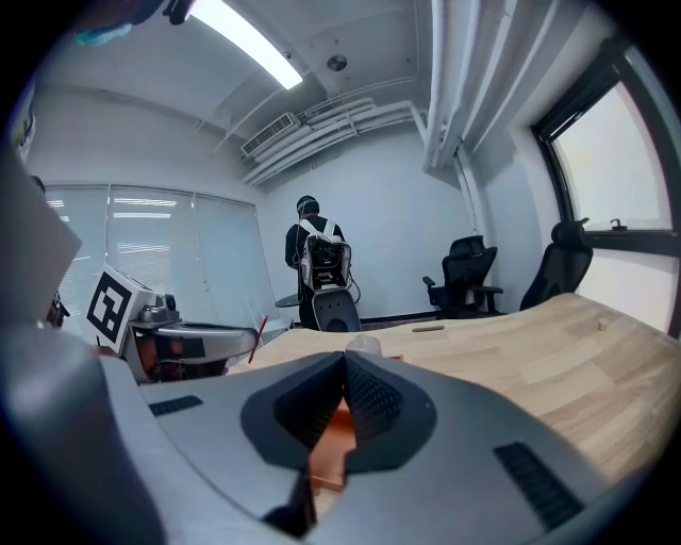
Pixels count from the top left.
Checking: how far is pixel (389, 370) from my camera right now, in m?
About 0.080 m.

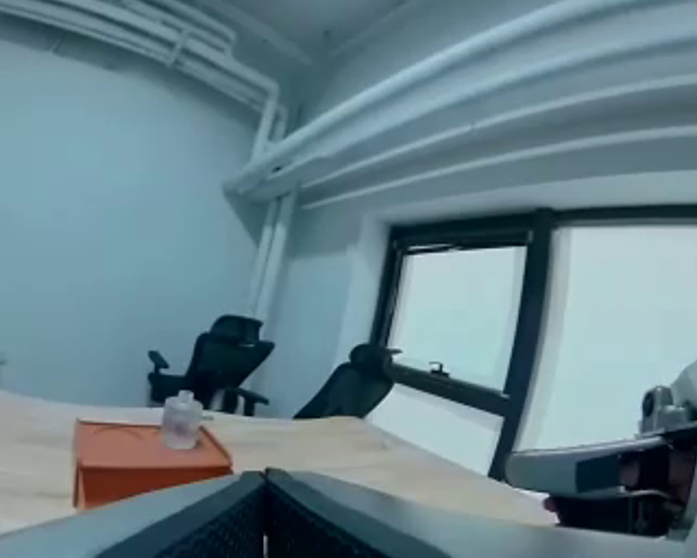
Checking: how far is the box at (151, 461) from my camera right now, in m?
About 0.377 m.

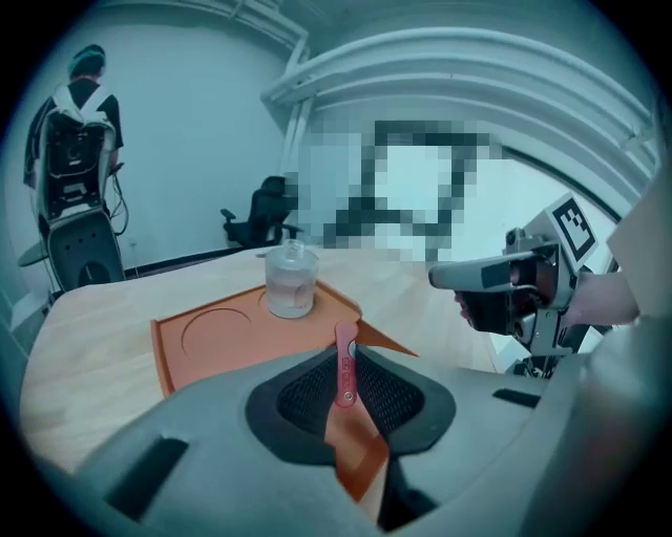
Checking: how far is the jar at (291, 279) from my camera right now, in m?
About 0.171 m.

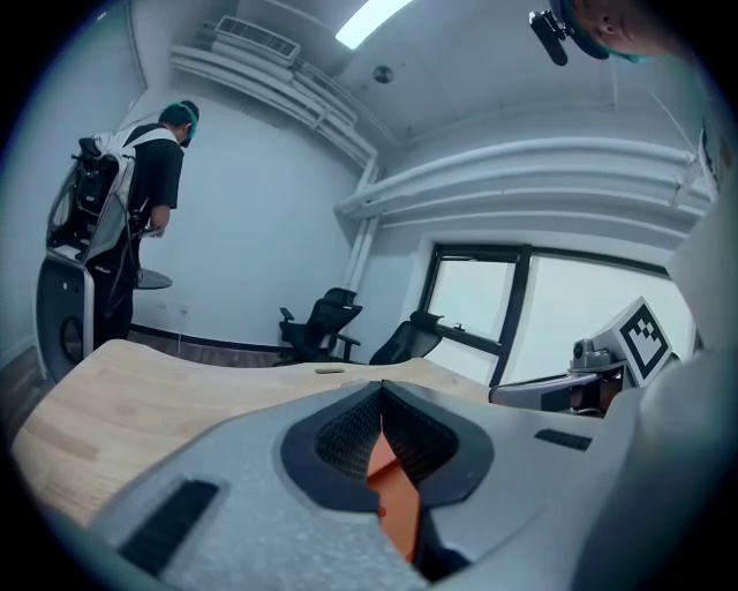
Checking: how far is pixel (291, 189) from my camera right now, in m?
About 1.734 m.

